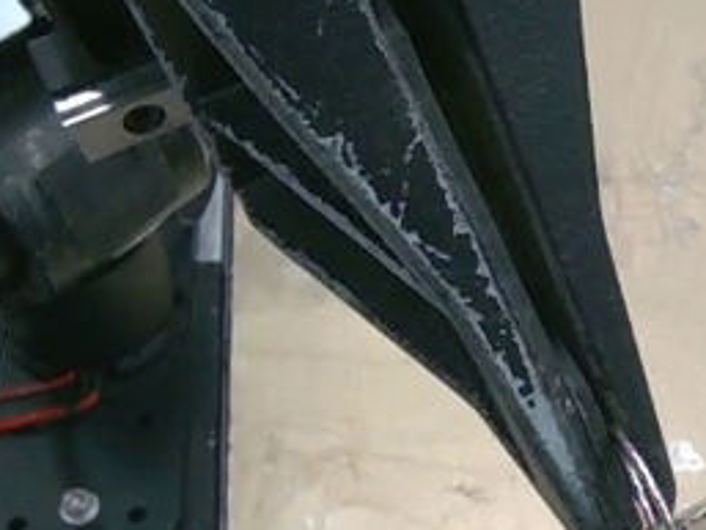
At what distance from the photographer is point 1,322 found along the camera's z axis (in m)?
0.492

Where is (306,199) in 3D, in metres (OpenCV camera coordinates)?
(-0.005, -0.008, 0.163)

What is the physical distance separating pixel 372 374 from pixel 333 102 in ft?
1.260

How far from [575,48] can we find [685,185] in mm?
448

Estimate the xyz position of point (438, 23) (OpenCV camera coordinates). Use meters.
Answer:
(0.010, -0.026, 0.134)

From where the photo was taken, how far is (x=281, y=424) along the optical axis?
1.637 ft

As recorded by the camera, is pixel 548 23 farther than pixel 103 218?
No

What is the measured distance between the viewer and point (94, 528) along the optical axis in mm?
466

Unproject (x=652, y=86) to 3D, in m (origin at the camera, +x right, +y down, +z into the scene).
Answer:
(0.151, -0.092, 0.603)

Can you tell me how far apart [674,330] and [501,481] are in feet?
0.349

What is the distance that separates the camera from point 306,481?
48.3 centimetres

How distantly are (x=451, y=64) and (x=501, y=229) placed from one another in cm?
1.9

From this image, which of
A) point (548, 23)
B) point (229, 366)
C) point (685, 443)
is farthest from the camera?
point (229, 366)

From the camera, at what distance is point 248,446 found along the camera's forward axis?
0.494 meters

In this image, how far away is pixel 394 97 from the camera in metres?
0.132

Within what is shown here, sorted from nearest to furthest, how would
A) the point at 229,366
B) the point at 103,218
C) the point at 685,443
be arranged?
the point at 103,218 → the point at 685,443 → the point at 229,366

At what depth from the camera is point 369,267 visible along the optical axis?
17.3 centimetres

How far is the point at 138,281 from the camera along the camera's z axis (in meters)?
0.477

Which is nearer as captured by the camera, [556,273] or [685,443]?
[556,273]

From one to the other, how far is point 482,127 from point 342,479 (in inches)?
14.22

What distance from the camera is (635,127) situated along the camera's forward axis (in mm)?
587

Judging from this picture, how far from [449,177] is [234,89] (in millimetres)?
43

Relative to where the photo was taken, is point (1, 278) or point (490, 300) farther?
point (1, 278)
